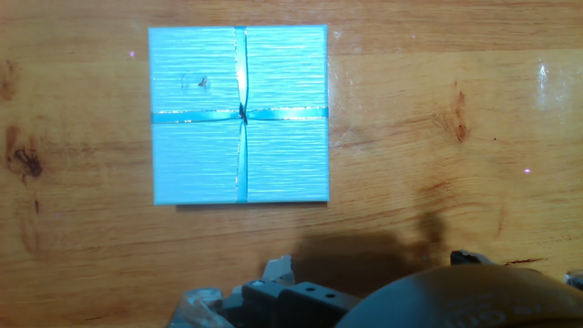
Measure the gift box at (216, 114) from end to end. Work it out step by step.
Actual span: about 14.9 cm
Edges: (151, 116), (327, 113)
Apparent span = sqrt((327 - 151)^2 + (116 - 113)^2) = 176 px
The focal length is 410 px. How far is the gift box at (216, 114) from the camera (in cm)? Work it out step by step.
Distance = focal length * actual span / apparent span = 410 * 14.9 / 176 = 34.7 cm
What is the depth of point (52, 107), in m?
0.427
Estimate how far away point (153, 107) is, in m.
0.349
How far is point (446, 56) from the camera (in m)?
0.423
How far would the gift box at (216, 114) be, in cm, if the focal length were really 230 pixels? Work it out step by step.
Distance = focal length * actual span / apparent span = 230 * 14.9 / 176 = 19.5 cm
